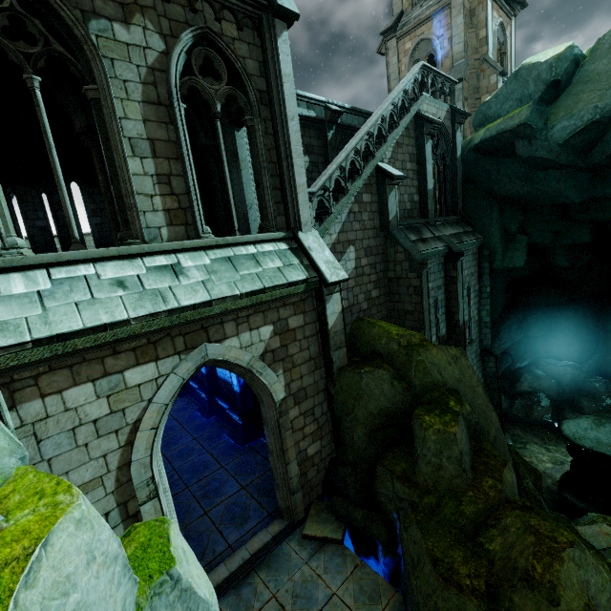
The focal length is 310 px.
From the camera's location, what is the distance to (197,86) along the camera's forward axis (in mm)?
6598

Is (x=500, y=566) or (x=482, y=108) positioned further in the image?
(x=482, y=108)

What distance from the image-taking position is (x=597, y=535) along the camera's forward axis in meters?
7.12

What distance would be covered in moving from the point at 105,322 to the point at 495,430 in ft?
30.4

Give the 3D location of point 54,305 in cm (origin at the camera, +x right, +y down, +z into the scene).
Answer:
(-384, 1, 468)

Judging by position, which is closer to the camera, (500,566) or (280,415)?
(500,566)

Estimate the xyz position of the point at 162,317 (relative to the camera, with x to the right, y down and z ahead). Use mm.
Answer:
(-2555, 214, 5469)

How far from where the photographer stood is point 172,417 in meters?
14.3

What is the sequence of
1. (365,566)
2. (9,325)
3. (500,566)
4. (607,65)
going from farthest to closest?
(607,65) → (365,566) → (500,566) → (9,325)

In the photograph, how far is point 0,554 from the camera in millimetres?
1866

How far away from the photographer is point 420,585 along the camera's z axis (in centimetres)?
525

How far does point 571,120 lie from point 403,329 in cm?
919

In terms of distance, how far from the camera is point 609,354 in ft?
66.1

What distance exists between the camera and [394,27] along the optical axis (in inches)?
767

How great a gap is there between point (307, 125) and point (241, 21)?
589cm

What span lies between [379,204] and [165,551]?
11.7 m

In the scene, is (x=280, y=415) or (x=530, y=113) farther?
(x=530, y=113)

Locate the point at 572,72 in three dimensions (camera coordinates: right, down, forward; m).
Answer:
(8.77, -7.67, 10.04)

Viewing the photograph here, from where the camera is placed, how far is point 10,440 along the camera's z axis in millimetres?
3047

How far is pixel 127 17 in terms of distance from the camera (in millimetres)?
5629

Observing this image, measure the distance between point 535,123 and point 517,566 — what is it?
13.1 m

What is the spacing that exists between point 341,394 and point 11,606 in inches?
279

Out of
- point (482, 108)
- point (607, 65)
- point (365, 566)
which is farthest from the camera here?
point (482, 108)
